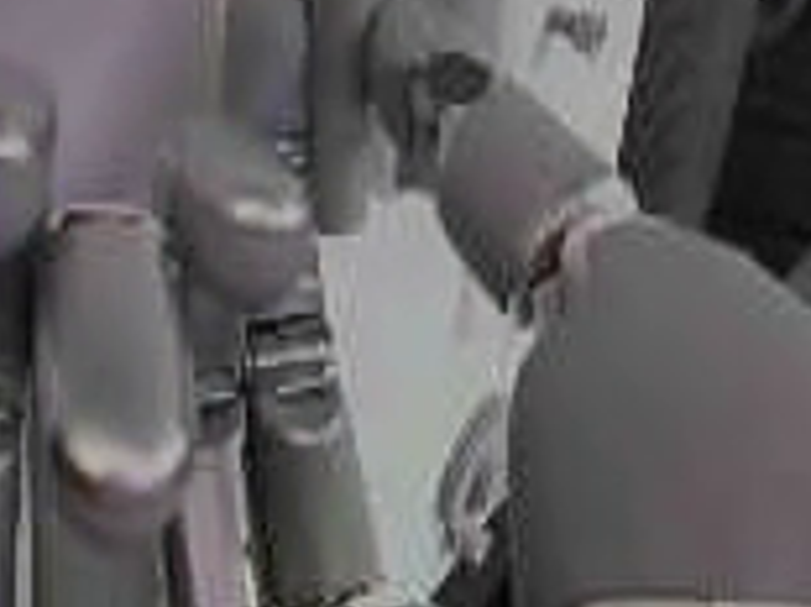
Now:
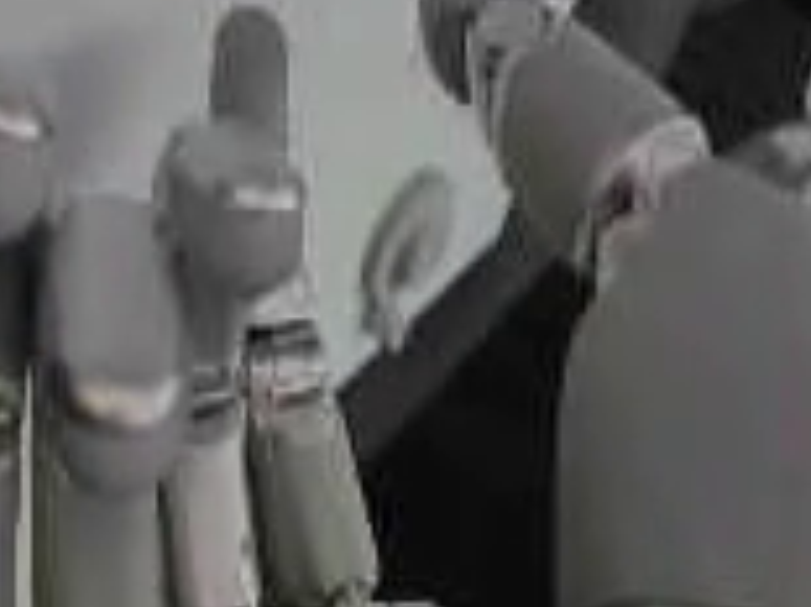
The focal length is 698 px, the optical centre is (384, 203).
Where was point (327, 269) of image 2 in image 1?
[400, 525]
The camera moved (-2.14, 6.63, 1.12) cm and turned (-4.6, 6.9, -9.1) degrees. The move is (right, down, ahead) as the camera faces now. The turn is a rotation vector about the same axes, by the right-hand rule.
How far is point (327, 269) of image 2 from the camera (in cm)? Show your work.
Match in image 1: (400, 525)
Lens distortion: too large to triangulate
Depth by eye ≈ 29.8 cm
